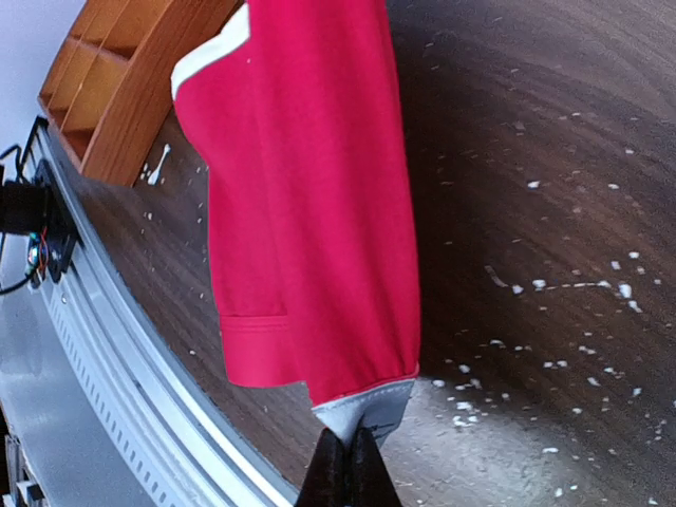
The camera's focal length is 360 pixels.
estimated depth of pixel x=48, y=310	318 millimeters
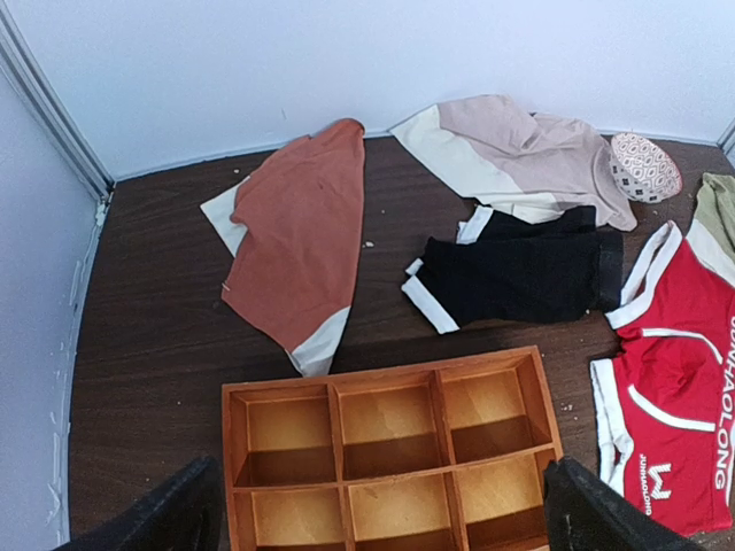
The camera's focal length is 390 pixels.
estimated depth of pixel x=244, y=206	423 millimeters
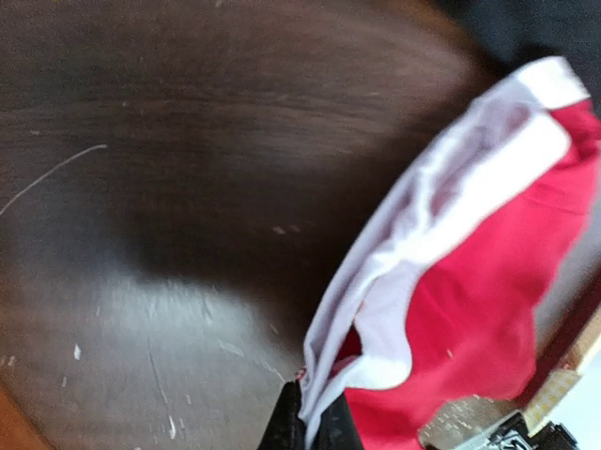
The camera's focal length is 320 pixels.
estimated depth of pixel x=433, y=32	86 millimeters
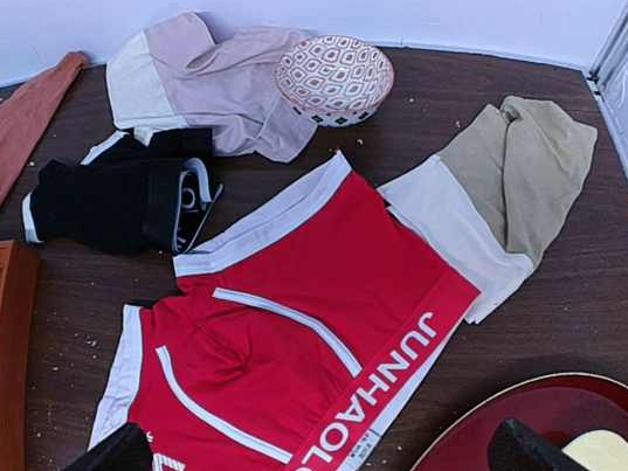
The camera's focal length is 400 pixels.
estimated depth of pixel x=530, y=243	329 millimeters
